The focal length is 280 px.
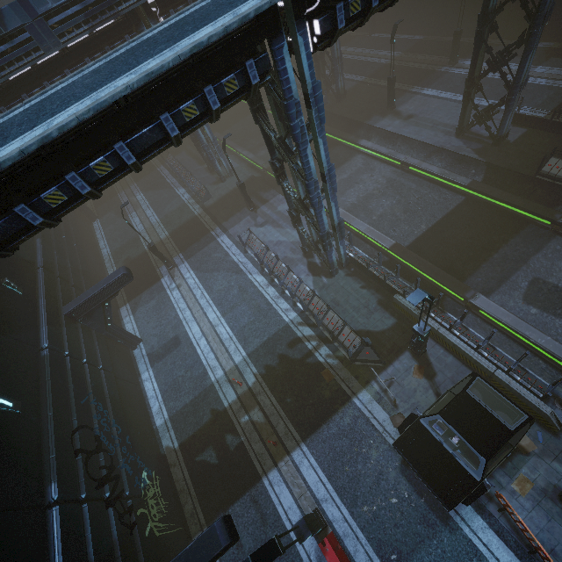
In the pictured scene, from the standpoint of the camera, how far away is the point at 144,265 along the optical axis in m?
22.1

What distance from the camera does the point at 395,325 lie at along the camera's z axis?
44.9 feet

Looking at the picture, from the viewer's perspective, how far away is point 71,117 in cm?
575

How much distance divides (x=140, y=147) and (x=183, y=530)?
46.8 ft

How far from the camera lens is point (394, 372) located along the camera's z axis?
41.1 ft

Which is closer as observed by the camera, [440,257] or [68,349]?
[68,349]

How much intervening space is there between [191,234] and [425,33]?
32.6m

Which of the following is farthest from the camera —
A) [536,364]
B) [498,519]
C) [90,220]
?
[90,220]

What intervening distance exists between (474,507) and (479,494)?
1285 millimetres

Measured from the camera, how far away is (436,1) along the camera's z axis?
2700 centimetres

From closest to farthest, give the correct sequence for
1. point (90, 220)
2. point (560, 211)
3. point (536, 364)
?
1. point (536, 364)
2. point (560, 211)
3. point (90, 220)

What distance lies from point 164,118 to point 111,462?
11707 mm

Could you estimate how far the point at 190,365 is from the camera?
15.9 m

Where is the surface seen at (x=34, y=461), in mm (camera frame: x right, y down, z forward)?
(-7218, 5288, 8234)

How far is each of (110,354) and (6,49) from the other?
16.5 m

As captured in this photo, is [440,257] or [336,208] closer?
[336,208]

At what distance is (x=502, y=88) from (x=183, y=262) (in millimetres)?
27416

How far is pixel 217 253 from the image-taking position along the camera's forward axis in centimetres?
2041

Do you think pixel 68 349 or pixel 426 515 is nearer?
pixel 426 515

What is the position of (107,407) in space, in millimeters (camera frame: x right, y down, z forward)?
(-7580, 5507, 12281)

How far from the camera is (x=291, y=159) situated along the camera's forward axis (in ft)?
36.9

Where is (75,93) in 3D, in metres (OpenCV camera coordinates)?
(-5.13, -4.69, 7.03)

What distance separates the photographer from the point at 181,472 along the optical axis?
12844 millimetres
